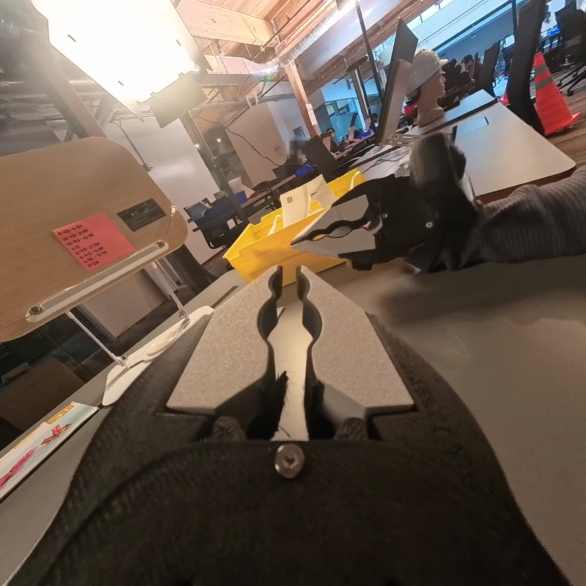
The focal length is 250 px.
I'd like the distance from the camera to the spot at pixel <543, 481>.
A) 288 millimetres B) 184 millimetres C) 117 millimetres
C) 117 millimetres
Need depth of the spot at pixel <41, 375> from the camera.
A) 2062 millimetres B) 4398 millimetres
A) 2062 millimetres
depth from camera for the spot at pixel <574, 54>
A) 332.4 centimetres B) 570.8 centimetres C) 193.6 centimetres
A) 332.4 centimetres
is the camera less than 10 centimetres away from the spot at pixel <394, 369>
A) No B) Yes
B) Yes
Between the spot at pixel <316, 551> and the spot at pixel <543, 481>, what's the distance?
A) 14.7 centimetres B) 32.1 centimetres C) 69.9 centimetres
A) 14.7 centimetres
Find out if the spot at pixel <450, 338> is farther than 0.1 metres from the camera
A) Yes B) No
A) Yes
